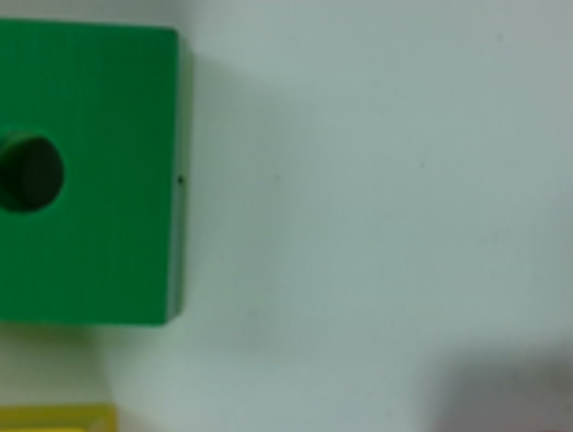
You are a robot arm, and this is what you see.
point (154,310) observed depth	23.0 cm
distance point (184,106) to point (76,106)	2.4 cm
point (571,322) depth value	25.7 cm
